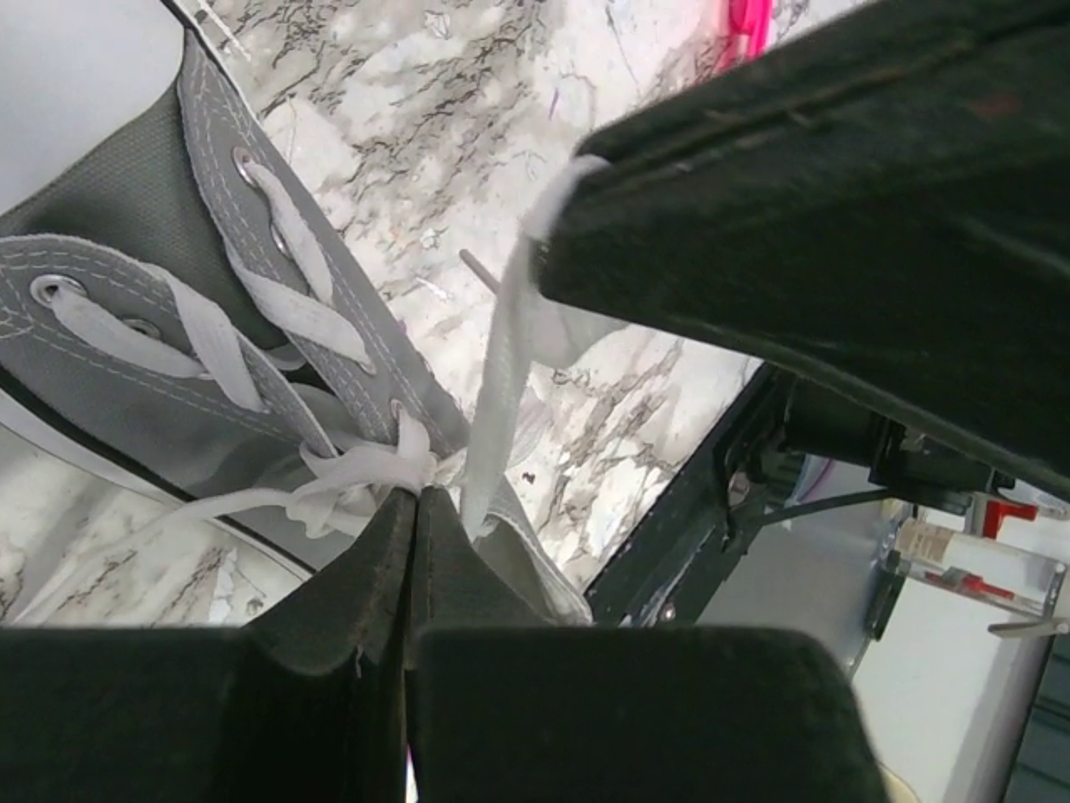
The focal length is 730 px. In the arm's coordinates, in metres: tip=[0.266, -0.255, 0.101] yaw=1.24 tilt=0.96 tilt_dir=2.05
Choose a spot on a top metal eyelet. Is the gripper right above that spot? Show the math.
Top metal eyelet: at (47, 285)
Where the gripper would land: (351, 476)
Gap right in the picture ≈ -0.053 m
Gap up in the picture ≈ 0.044 m
Picture right, in the arm's axes = (cos(yaw), sin(yaw)) = (cos(1.24), sin(1.24)) = (0.325, 0.946)
Picture up, in the arm's axes = (-sin(yaw), cos(yaw)) = (-0.946, 0.325)
Move = gap right * picture right + gap up * picture up = -0.053 * (0.325, 0.946) + 0.044 * (-0.946, 0.325) = (-0.059, -0.036) m
Goal = tip + move = (0.266, -0.255) + (-0.059, -0.036) = (0.207, -0.291) m
Length of the move = sqrt((-0.059)^2 + (-0.036)^2) = 0.069 m
Lined up (within 0.02 m)? 0.069 >= 0.02, so no
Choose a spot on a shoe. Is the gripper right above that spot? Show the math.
Shoe: at (47, 209)
Where the gripper would land: (351, 476)
Gap right in the picture ≈ -0.053 m
Gap up in the picture ≈ 0.058 m
Picture right, in the arm's axes = (cos(yaw), sin(yaw)) = (cos(1.24), sin(1.24)) = (0.325, 0.946)
Picture up, in the arm's axes = (-sin(yaw), cos(yaw)) = (-0.946, 0.325)
Move = gap right * picture right + gap up * picture up = -0.053 * (0.325, 0.946) + 0.058 * (-0.946, 0.325) = (-0.072, -0.031) m
Goal = tip + move = (0.266, -0.255) + (-0.072, -0.031) = (0.194, -0.286) m
Length of the move = sqrt((-0.072)^2 + (-0.031)^2) = 0.078 m
Lined up (within 0.02 m)? 0.078 >= 0.02, so no
